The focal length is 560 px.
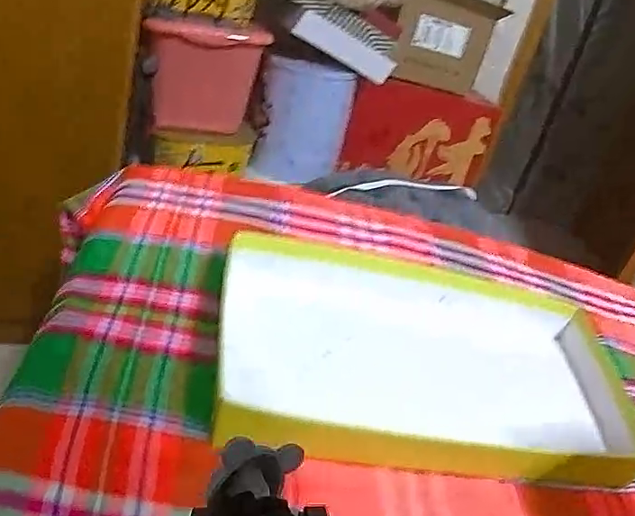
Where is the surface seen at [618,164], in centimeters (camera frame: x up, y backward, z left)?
(42.6, -196.2, -118.8)

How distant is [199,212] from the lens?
0.435 metres

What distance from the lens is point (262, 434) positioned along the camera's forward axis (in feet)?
0.819

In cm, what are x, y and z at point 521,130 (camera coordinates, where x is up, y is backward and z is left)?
(47.7, -184.8, -71.7)

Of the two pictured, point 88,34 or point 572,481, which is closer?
point 572,481

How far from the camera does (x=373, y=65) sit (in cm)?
105.4

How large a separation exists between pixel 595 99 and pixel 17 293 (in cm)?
194.0

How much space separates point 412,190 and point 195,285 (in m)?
0.824

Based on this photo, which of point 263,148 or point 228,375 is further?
point 263,148

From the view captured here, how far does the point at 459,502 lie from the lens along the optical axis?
0.266m

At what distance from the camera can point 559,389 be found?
0.376 meters

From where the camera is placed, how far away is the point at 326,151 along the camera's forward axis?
1.164 m

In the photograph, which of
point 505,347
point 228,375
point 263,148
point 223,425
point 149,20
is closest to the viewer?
point 223,425

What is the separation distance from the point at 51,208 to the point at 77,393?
0.583 m

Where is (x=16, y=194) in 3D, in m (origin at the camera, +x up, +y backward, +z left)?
(0.111, -0.719, 0.428)

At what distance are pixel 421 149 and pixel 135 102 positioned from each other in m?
0.705

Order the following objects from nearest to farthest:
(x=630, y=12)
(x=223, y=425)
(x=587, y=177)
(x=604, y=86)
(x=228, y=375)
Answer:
(x=223, y=425) → (x=228, y=375) → (x=630, y=12) → (x=604, y=86) → (x=587, y=177)

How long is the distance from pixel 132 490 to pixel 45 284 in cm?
70.7

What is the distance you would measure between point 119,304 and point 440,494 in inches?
8.51

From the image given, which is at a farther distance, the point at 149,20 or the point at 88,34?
the point at 149,20

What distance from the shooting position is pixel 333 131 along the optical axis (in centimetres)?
113.9

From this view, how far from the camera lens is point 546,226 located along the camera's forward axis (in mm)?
2122

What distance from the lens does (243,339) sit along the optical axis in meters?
0.318
